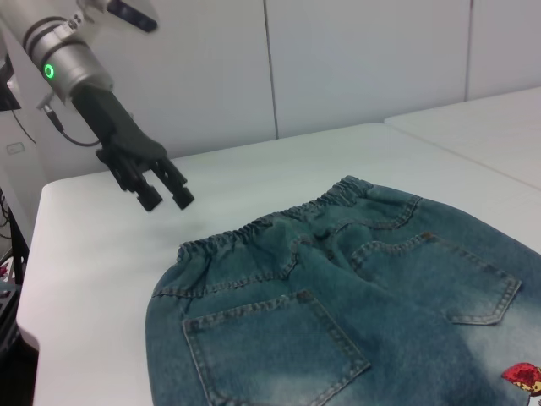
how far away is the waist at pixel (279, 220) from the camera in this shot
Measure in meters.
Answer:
0.584 meters.
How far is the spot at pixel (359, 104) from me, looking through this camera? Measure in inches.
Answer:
37.8 inches.
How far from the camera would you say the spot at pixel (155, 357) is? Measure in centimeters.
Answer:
43.9 centimeters.
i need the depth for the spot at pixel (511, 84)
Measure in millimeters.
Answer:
1044 millimeters.
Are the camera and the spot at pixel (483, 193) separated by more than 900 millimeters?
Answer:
No.
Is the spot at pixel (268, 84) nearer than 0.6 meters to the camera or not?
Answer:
No.
